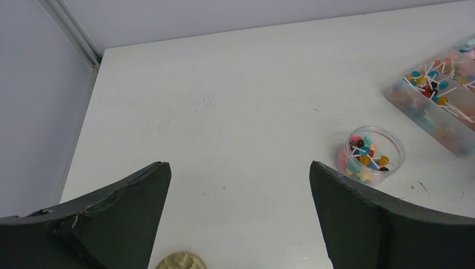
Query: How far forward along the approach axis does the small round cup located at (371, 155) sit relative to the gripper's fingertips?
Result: Roughly 13.8 centimeters
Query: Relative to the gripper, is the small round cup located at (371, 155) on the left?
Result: No
